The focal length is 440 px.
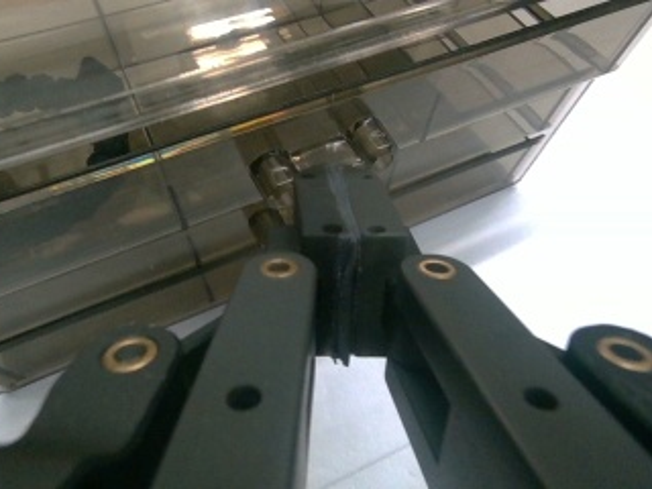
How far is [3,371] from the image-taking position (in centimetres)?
14.0

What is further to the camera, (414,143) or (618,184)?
(618,184)

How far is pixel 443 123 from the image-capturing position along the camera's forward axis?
143 millimetres

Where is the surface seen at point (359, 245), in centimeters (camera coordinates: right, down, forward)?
(0.7, 0.0, 8.9)

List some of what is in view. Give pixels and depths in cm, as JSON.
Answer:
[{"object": "small metal handle", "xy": [320, 153], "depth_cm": 11.3}]

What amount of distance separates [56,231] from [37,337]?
2.01 inches

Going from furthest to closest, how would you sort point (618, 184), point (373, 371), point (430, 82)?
point (618, 184), point (373, 371), point (430, 82)

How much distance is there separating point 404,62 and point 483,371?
0.277ft

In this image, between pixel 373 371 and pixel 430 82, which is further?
pixel 373 371

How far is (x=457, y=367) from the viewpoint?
6.2cm

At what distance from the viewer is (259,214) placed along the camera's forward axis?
12.4cm

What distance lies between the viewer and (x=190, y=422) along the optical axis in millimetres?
50

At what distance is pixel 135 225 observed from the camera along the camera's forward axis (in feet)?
0.376

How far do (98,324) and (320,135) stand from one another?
99mm

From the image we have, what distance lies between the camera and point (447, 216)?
0.675 ft

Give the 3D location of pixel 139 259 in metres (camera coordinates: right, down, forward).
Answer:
(-0.055, 0.004, 0.128)

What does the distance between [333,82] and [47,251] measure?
0.084 m

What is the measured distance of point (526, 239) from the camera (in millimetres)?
203
